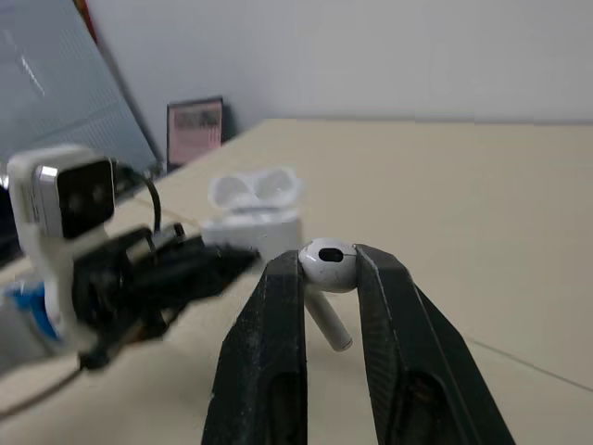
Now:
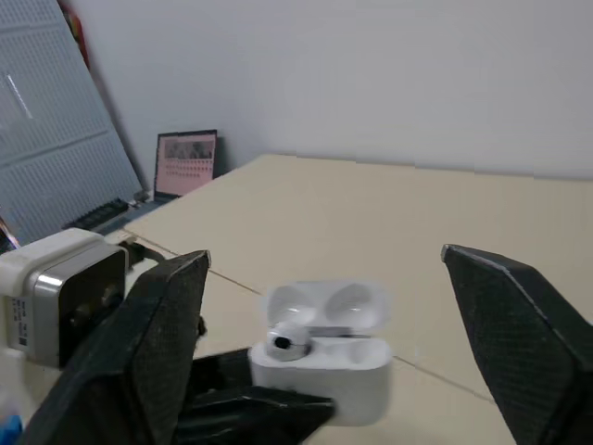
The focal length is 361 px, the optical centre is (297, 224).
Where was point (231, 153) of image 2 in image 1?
[237, 119]
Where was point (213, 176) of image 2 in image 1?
[221, 143]
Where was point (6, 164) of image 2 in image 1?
[27, 142]
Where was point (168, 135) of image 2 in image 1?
[176, 106]
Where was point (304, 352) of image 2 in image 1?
moved
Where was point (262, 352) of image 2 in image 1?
moved
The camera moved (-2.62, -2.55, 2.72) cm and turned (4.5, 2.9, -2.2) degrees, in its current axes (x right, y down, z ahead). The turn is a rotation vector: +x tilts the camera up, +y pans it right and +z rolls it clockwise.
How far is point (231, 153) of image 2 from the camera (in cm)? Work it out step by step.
Same point in image 1: (237, 119)
Lens distortion: small
Corrected for the turn = (237, 119) rotated by (-4.5, -2.9, 2.2) degrees = (223, 146)
Shift in x = 223 - 231 = -8 px, too small to triangulate
Estimated depth ~ 99.4 cm
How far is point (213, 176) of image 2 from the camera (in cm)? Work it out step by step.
Same point in image 1: (221, 143)
Lens distortion: small
Corrected for the turn = (221, 143) rotated by (-4.5, -2.9, 2.2) degrees = (206, 168)
Shift in y = 168 - 176 = -8 px, too small to triangulate
Estimated depth ~ 93.0 cm
